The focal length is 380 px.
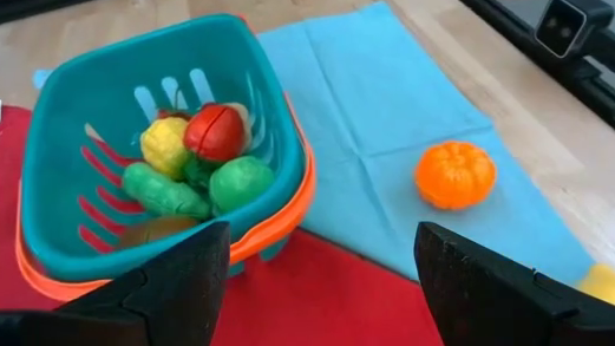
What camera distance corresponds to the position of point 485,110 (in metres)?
0.350

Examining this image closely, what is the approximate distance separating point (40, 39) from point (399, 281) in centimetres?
60.7

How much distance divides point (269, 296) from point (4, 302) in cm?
20.3

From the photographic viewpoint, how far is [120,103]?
1.120 ft

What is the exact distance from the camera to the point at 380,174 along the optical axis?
313 mm

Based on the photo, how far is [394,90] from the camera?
37.8 centimetres

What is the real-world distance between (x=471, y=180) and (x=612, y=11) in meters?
0.208

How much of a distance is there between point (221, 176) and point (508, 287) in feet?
0.740

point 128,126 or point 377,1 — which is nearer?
point 128,126

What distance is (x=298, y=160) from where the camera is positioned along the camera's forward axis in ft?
0.688

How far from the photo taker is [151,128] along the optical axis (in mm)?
318

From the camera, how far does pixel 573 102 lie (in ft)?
1.140

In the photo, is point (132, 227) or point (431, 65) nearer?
point (132, 227)

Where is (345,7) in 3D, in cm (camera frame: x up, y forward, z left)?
(21.4, 49.7, -4.8)

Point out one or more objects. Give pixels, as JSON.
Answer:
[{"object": "produce", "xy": [194, 163]}]

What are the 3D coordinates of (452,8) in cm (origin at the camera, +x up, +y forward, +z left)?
(19.7, 46.5, -17.3)

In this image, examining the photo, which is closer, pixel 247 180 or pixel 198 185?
pixel 247 180

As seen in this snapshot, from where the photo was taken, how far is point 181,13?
54.3 centimetres
